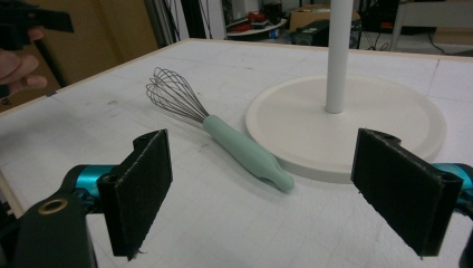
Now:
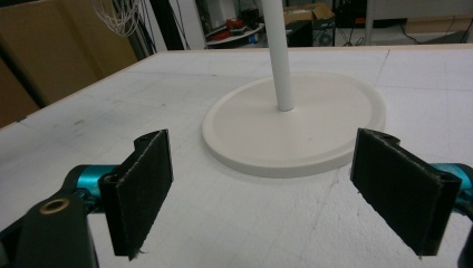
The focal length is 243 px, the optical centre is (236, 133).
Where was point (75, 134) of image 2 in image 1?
[109, 114]
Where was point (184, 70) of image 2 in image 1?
[217, 60]
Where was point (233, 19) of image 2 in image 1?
[255, 12]
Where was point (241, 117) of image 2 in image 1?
[286, 115]
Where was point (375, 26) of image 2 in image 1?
[402, 32]
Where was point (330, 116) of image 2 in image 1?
[384, 124]
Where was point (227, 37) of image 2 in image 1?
[247, 30]
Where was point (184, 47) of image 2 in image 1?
[207, 36]
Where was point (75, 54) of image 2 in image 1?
[97, 32]
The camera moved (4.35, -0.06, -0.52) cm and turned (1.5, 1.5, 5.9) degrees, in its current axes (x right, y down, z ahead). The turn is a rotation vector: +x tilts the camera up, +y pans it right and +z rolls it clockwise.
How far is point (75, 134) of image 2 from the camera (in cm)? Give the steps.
In image 1: (109, 114)
Lens distortion: small
Corrected for the turn = (109, 114) rotated by (-1.5, -1.5, -5.9) degrees = (100, 134)
Disparity in x = 100 − 75 = 25 px
Pixels from centre = 100 − 236 = -136 px
Depth = (focal length × move right − pixels from centre × move ahead) / disparity = (243 × 4.35 − (-136) × (-0.52)) / 25 = (1057.05 − 70.72) / 25 = 986.33 / 25 = 39.5 cm
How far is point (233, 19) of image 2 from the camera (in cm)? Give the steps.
In image 1: (255, 12)
Lens distortion: small
Corrected for the turn = (255, 12) rotated by (-1.5, -1.5, -5.9) degrees = (236, 19)
Disparity in x = 236 − 233 = 3 px, too small to triangulate
Estimated depth ≈ 298.8 cm
